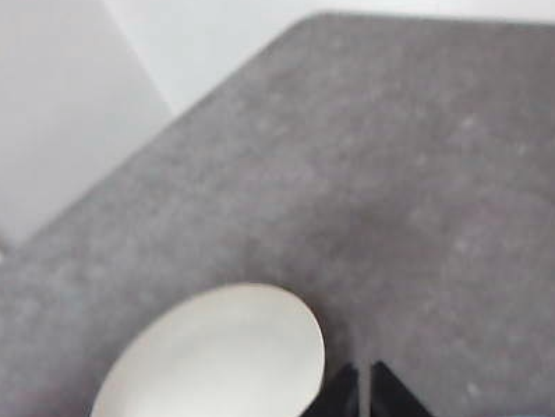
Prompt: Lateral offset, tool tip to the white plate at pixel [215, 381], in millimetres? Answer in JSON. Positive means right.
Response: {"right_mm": -122}

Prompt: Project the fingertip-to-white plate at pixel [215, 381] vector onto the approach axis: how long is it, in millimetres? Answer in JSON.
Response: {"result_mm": 343}

